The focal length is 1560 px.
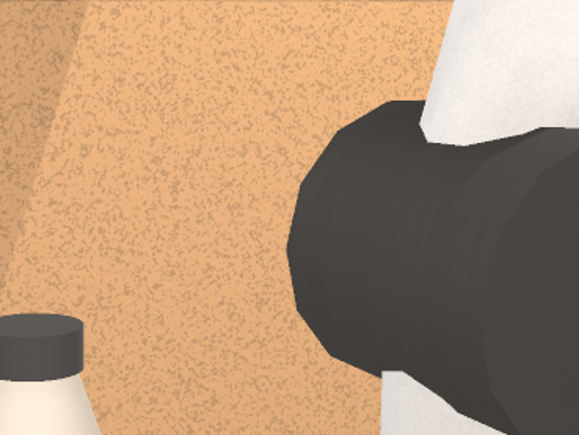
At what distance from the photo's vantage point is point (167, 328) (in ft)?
1.75

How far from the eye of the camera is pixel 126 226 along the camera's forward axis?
0.52 m

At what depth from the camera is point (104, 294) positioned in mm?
521

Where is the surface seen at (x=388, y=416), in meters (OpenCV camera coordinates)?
(0.025, 0.050, 0.392)

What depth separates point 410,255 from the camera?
0.36 meters

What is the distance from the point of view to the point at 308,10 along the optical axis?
1.759 feet

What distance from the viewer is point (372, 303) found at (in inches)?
14.84

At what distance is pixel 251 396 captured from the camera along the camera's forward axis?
1.808ft

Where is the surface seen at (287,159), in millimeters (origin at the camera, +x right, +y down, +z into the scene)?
(-1, -20, 542)

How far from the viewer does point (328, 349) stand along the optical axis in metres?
0.42

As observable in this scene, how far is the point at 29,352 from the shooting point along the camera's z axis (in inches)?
17.44
